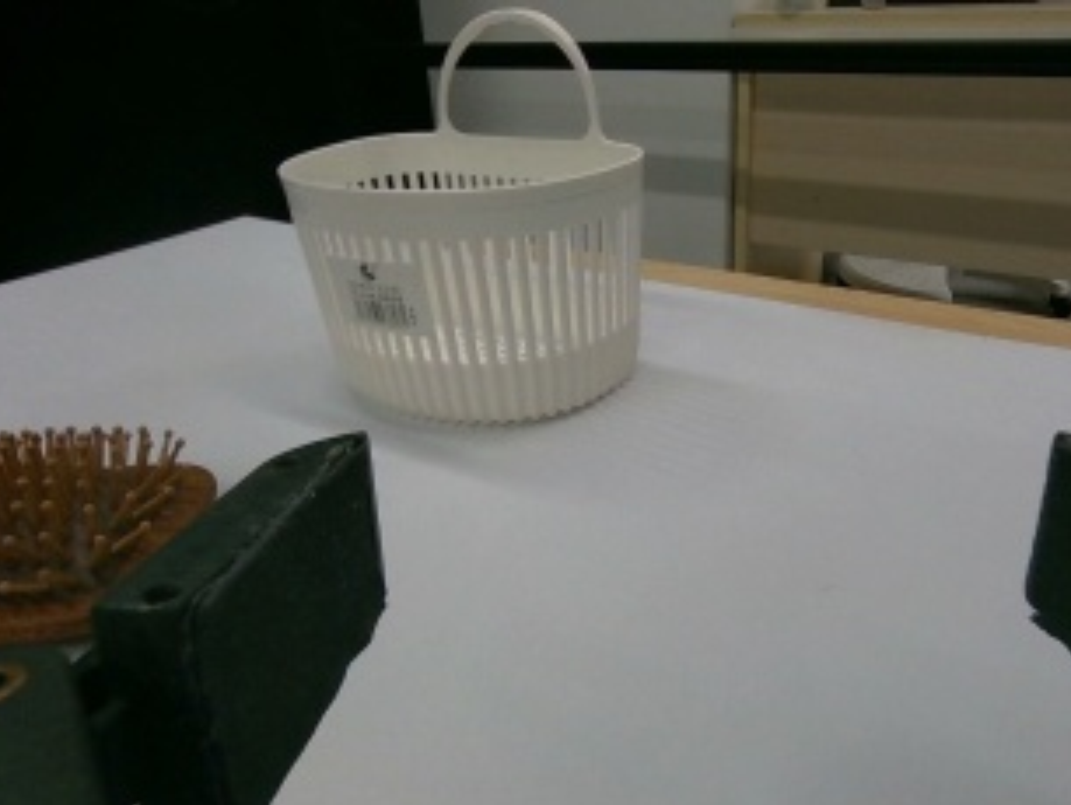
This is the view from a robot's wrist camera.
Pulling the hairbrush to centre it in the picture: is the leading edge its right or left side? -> Right.
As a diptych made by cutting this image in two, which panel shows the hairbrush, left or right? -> Left.
